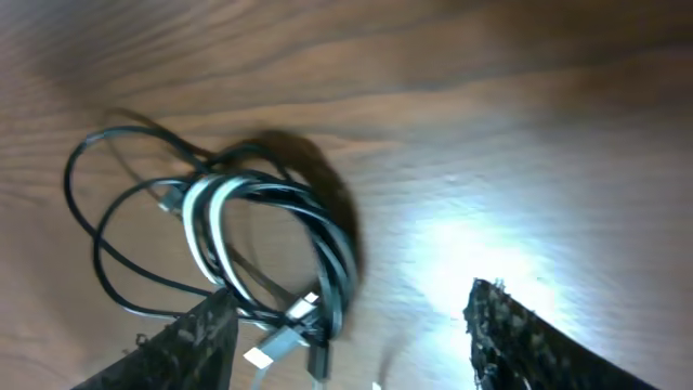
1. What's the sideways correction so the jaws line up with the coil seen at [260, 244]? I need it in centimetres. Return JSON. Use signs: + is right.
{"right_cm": -5.2}
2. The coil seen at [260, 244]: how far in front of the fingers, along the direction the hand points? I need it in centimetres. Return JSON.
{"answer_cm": 11.3}
